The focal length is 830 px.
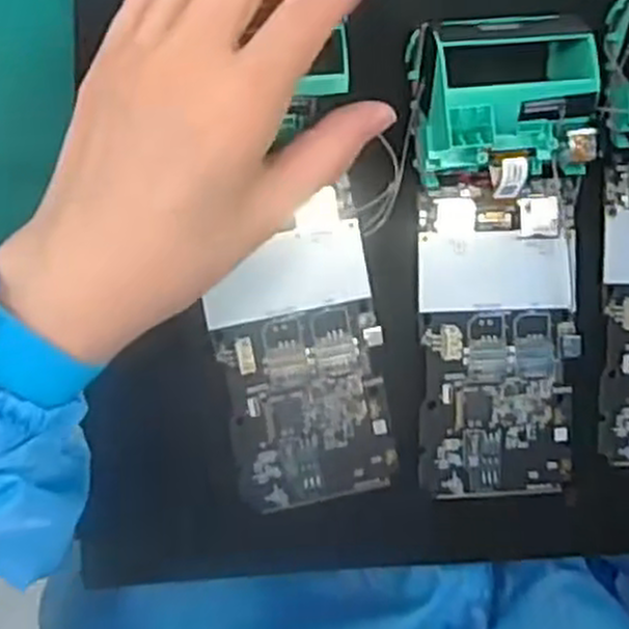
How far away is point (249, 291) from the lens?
33.3 centimetres

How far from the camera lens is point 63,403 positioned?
0.269m

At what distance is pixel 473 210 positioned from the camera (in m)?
0.345

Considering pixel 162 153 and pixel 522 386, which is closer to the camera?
pixel 162 153

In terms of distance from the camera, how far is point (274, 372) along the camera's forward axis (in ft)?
1.113

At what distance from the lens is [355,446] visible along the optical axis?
35.0 cm

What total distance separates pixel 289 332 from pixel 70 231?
0.110 m

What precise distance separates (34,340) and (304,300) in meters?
0.116

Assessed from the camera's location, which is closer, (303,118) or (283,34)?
(283,34)

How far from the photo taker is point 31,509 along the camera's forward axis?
27.4 cm

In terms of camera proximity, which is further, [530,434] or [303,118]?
[530,434]

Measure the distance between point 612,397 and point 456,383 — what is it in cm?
7.0

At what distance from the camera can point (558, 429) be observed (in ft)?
1.202

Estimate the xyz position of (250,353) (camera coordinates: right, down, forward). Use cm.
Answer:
(-2.6, 1.5, 33.4)

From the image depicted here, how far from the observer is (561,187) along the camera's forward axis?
349 millimetres

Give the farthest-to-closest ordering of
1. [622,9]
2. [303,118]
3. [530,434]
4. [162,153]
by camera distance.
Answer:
[530,434] > [622,9] > [303,118] > [162,153]

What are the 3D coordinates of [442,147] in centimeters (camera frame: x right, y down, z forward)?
(5.0, -6.6, 32.2)

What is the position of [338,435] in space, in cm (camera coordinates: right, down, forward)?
(0.9, 4.8, 34.8)

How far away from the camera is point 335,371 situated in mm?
345

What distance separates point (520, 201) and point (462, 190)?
0.026 metres

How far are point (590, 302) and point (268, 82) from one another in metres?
0.183

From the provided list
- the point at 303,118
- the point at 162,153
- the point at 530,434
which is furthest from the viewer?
the point at 530,434

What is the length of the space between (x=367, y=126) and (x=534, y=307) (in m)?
0.116
